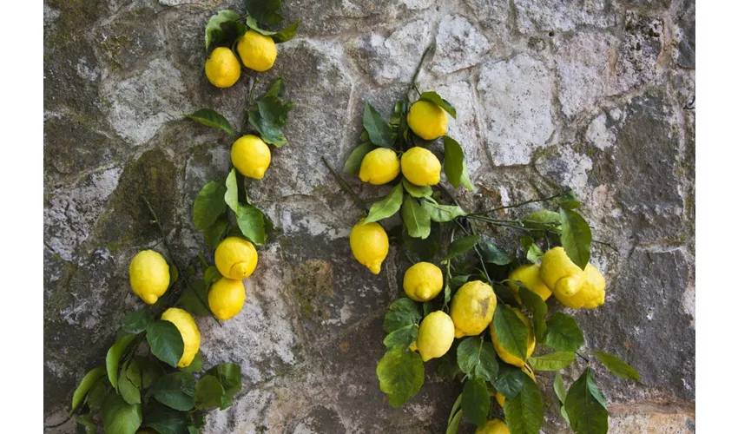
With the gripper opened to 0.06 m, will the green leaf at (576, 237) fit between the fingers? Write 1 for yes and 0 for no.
1
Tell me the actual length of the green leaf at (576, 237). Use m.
0.09
